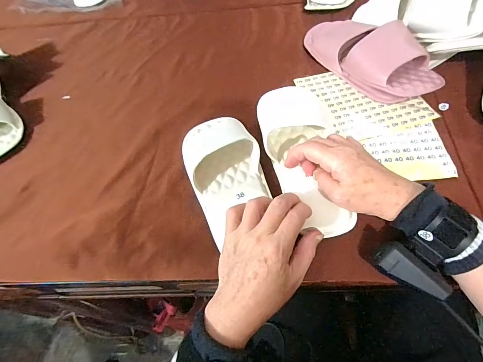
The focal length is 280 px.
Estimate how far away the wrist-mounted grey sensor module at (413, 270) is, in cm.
27.0
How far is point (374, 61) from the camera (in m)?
0.421
